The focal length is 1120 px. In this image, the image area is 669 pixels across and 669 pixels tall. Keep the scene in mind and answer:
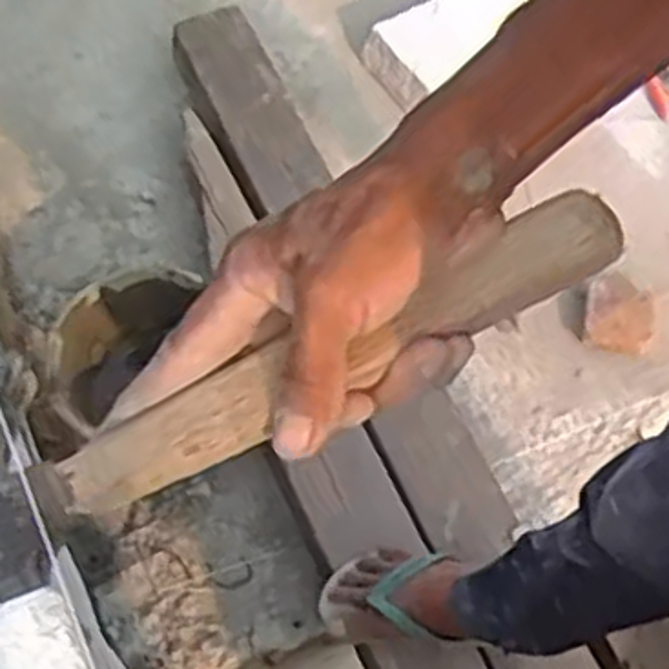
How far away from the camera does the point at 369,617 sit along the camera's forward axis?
1246 millimetres

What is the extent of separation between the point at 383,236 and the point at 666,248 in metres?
1.254

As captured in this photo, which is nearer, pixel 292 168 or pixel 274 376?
pixel 274 376

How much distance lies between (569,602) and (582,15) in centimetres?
70.7

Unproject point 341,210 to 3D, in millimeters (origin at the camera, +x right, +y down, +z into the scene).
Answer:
(2, -46, 422)

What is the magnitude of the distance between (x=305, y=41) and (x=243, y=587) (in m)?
0.783

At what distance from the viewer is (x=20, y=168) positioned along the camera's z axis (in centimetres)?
165.1

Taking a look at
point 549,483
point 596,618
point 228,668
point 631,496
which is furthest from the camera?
point 549,483

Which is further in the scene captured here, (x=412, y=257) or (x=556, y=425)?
(x=556, y=425)

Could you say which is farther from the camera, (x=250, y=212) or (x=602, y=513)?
(x=250, y=212)

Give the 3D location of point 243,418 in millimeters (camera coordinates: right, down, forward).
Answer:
(-36, 33, 445)

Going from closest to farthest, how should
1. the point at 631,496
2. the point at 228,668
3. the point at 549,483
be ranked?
the point at 631,496, the point at 228,668, the point at 549,483

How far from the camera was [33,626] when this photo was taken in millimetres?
321

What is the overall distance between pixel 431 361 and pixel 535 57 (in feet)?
0.395

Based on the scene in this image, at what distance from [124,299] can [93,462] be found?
38.46 inches

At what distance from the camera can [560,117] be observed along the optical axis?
17.35 inches

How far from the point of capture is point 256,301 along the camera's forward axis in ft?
1.456

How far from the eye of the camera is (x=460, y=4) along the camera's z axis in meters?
1.680

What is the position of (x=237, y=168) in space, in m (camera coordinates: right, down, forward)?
(-0.133, -0.226, 1.538)

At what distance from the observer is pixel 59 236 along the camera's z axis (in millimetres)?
1562

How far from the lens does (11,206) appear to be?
1624 millimetres

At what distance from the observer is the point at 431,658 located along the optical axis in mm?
1259

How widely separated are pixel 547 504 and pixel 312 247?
1.094m
